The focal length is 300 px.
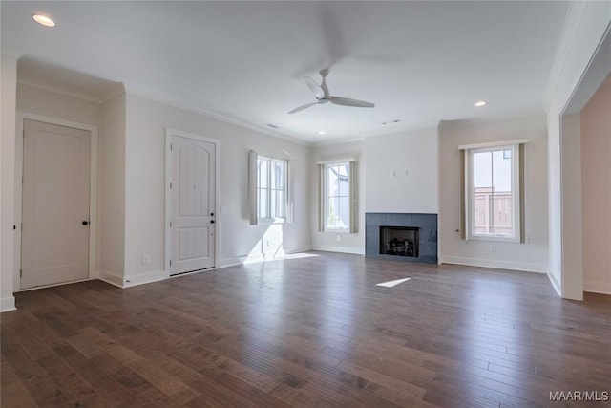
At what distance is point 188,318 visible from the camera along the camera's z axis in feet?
9.79

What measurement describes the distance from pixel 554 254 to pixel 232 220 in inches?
205

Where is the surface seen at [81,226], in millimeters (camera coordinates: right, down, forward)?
(-3340, 342, 4492)

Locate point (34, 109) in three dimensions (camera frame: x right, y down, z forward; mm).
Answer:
(-3641, -1271, 4051)

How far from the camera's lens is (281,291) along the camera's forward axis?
3.93 metres

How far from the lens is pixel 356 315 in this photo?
10.0ft

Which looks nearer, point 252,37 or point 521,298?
point 252,37

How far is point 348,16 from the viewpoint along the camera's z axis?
2633 millimetres

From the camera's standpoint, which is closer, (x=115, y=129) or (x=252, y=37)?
(x=252, y=37)

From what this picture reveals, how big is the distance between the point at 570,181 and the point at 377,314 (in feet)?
9.31

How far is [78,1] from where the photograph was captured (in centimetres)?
246

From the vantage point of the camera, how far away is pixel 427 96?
455cm

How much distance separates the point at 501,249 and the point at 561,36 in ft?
12.3

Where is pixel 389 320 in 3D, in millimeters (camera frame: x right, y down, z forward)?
(810, 1129, 2918)

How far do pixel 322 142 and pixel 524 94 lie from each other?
4271 millimetres

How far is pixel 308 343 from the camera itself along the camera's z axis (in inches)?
95.6

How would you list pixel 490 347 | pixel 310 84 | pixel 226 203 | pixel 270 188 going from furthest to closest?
pixel 270 188, pixel 226 203, pixel 310 84, pixel 490 347

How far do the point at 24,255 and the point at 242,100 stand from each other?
3653 millimetres

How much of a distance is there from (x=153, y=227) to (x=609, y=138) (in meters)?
6.30

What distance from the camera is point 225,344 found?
242 centimetres

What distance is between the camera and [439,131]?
239 inches

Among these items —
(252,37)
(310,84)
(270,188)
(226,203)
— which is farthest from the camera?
(270,188)
